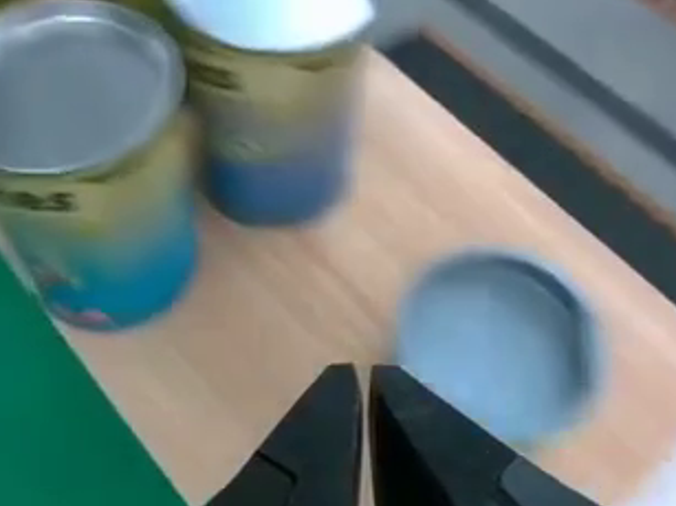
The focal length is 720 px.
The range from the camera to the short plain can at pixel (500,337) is 0.277 m.
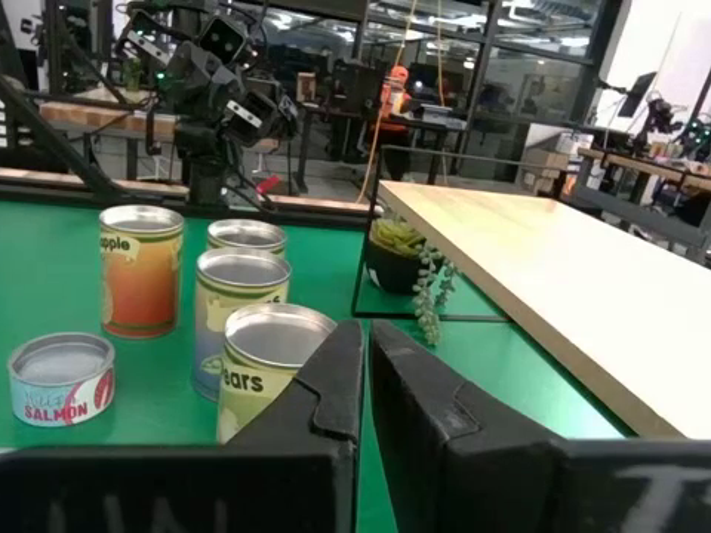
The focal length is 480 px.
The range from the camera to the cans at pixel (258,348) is 0.264 m.
